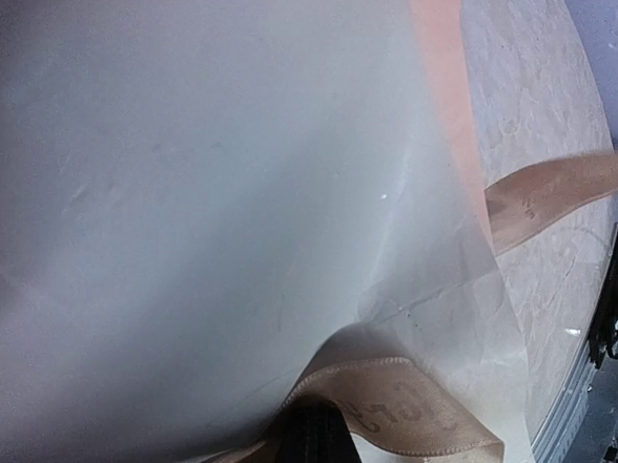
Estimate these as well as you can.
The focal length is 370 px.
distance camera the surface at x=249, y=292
0.112 metres
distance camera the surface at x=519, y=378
0.212 metres
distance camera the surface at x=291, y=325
0.118 metres
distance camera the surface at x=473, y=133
0.174 metres
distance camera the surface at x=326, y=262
0.129 metres
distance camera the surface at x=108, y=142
0.091 metres
